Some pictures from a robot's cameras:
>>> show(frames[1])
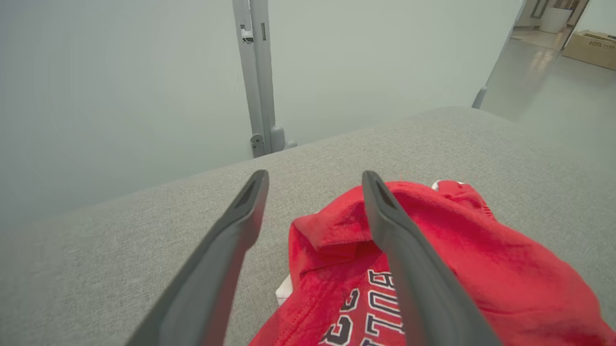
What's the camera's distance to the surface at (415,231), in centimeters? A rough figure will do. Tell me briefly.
Maybe 7 cm.
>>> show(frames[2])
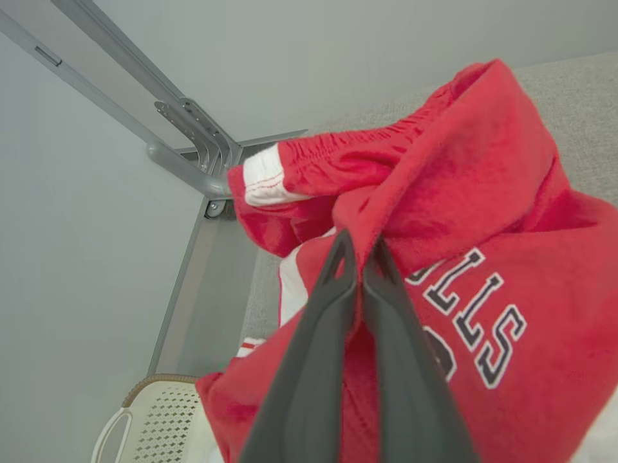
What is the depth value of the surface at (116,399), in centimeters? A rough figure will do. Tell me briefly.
Approximately 51 cm.
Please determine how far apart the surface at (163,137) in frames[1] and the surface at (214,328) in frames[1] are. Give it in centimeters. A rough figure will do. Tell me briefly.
That's roughly 51 cm.
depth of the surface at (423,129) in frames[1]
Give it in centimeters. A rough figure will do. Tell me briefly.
Approximately 40 cm.
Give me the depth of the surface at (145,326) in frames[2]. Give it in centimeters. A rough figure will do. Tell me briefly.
Depth: 56 cm.
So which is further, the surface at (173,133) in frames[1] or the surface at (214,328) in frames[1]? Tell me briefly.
It would be the surface at (173,133) in frames[1].
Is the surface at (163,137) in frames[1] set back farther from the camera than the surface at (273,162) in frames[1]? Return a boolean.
true
